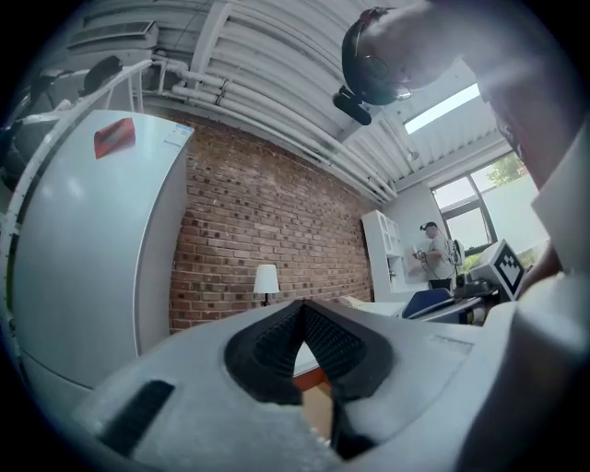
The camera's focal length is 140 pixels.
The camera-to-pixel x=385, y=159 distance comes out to 2.1 metres.
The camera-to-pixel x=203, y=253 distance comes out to 0.8 metres.
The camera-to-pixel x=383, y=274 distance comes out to 1.6 metres.
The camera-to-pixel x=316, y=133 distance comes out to 1.3 metres.
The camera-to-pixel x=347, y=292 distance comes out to 1.5 metres.
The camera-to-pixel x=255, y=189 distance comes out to 1.2 metres.
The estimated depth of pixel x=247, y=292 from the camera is 0.9 metres.
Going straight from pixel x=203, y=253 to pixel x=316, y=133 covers 1.6 metres.
